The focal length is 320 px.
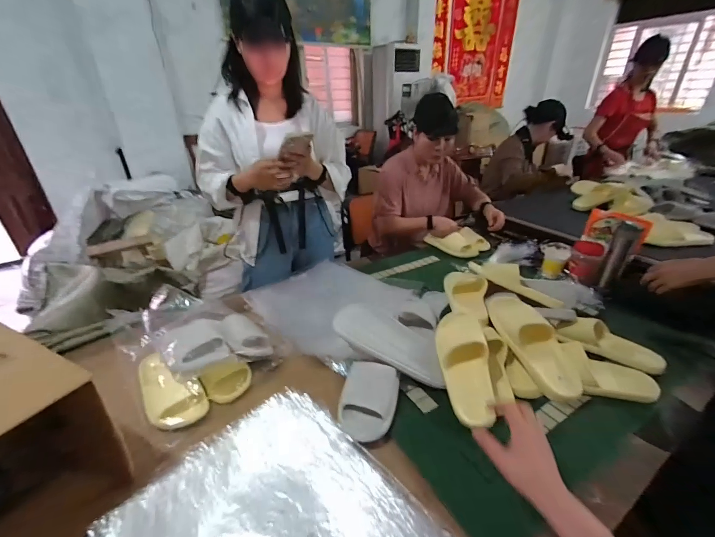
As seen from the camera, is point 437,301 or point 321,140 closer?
point 437,301

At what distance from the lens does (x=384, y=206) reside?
1560 millimetres

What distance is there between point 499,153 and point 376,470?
2.495m

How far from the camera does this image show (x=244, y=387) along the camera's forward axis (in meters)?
0.753

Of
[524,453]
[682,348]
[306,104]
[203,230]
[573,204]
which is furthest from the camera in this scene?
[203,230]

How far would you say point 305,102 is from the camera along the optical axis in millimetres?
1146

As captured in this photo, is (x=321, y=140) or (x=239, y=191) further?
(x=321, y=140)

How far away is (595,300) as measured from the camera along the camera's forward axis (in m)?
1.096

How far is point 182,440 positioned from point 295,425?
236 millimetres

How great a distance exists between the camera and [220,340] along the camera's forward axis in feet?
2.424

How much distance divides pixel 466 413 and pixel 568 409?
0.253 m

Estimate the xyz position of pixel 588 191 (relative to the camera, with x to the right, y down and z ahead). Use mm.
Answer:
(1286, -428, 1800)

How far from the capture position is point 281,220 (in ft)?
3.796

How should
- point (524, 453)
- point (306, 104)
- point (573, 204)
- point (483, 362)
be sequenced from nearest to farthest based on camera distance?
point (524, 453) < point (483, 362) < point (306, 104) < point (573, 204)

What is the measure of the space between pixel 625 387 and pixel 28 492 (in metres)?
1.175

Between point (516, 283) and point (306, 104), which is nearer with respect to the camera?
point (516, 283)

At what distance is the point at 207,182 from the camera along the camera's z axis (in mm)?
1109

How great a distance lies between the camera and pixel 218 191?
105.4 cm

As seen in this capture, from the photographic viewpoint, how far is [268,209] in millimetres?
1118

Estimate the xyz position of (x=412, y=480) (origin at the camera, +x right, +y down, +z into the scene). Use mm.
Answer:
(97, 372, 569)

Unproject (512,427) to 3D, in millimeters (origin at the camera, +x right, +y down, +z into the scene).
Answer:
(229, 235, 480)

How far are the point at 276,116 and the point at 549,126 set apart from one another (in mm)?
1946

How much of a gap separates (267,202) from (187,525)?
858 millimetres
